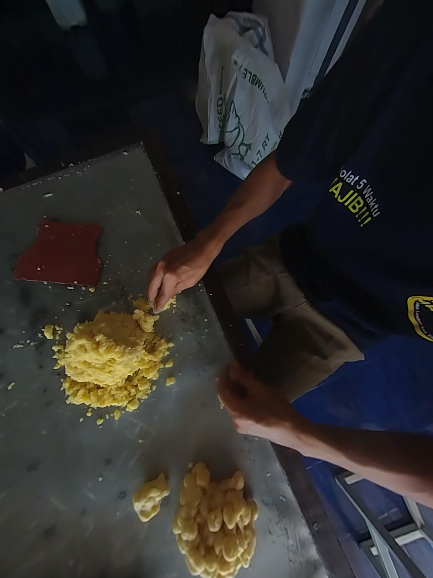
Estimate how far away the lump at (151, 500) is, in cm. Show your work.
Opposite edges: (134, 510), (168, 482)
Actual span: about 7.0 cm
Span in pixels = sqrt((168 - 134)^2 + (510 - 482)^2) = 44 px
Focal length: about 190 px
Distance from the camera = focal length * actual span / span in pixels = 190 * 7.0 / 44 = 30.2 cm
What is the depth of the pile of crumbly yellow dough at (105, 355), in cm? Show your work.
Opposite edges: (53, 346), (170, 346)
Actual span: about 19.5 cm
Span in pixels = 170 - 53 = 117 px
Distance from the camera = focal length * actual span / span in pixels = 190 * 19.5 / 117 = 31.7 cm
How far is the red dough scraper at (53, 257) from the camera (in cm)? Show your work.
Opposite edges: (15, 266), (102, 266)
Actual span: about 18.6 cm
Span in pixels = 102 - 15 = 87 px
Distance from the camera = focal length * actual span / span in pixels = 190 * 18.6 / 87 = 40.6 cm
